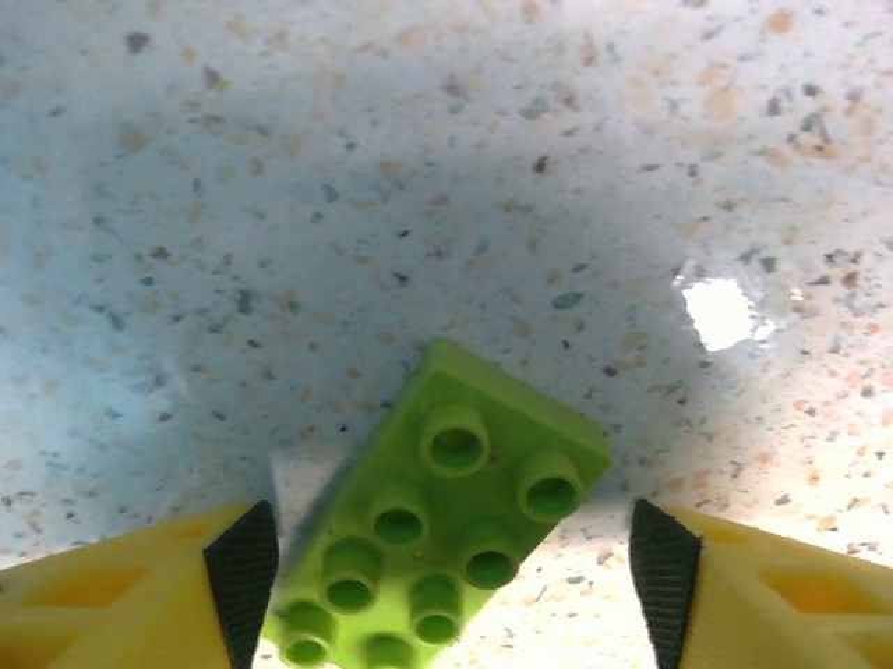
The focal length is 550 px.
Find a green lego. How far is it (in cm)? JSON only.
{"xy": [476, 463], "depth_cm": 7.5}
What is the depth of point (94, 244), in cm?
7.6
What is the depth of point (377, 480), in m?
0.082
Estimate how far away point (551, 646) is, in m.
0.111
